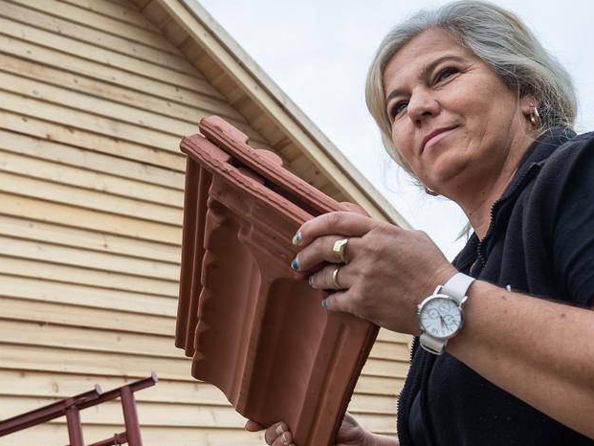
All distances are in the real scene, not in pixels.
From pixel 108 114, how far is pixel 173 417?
8.40 ft

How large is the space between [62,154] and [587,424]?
640 cm

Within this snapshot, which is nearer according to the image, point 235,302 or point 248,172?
point 248,172

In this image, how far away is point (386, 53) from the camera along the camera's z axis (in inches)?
72.7

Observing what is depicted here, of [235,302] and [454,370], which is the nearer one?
[454,370]

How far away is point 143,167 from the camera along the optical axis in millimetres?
7690

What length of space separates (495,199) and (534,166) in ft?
0.71

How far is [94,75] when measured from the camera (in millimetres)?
7766

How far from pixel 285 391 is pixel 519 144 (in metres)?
0.61

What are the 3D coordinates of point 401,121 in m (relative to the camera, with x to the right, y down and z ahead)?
(0.18, -0.18, 1.73)

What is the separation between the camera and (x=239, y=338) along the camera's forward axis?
1.87m

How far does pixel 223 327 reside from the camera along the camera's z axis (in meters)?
1.93

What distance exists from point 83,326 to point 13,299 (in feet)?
1.86

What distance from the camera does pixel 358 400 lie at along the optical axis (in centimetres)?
819

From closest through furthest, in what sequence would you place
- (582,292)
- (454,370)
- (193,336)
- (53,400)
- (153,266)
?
(582,292) < (454,370) < (193,336) < (53,400) < (153,266)

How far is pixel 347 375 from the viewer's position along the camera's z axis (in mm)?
1533

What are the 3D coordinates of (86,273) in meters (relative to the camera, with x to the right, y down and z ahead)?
(-1.50, 0.36, 6.76)

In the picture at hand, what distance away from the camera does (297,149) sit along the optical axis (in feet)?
28.9

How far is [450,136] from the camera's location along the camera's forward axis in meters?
1.63

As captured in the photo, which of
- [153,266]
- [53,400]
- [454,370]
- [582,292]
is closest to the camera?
[582,292]

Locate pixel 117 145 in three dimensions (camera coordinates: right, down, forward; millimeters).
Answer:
(-1438, -615, 7580)

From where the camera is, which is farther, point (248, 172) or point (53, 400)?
point (53, 400)

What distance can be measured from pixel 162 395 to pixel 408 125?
5222mm
